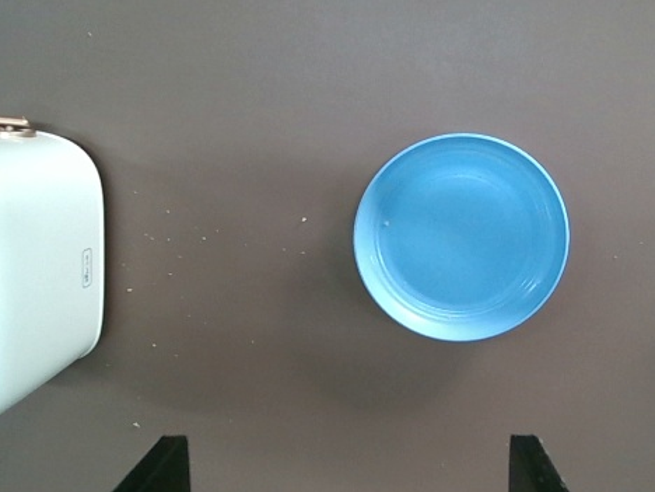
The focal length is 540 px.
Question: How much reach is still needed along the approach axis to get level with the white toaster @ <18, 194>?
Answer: 25.3 centimeters.

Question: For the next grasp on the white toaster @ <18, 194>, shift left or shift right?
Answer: Left, that's it.

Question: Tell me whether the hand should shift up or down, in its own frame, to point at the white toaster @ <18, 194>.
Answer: Move up.

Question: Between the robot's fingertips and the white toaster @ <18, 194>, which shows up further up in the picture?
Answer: In the picture, the white toaster @ <18, 194> appears further up.

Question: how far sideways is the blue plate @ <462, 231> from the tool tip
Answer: Just about 8.3 centimeters to the right.

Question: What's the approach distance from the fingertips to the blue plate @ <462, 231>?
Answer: 36.1 centimeters ahead.

